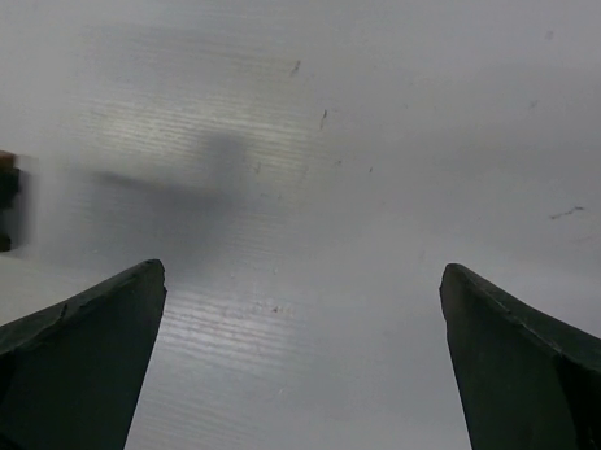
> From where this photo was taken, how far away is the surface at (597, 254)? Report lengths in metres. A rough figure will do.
Maybe 0.28 m.
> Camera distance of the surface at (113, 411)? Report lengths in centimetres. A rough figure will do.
12 cm, roughly.
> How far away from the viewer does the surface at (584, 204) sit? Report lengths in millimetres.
Maybe 276 mm.
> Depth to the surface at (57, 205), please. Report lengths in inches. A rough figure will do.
Around 14 in.
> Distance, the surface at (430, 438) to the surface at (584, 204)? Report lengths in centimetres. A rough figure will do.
roughly 16 cm
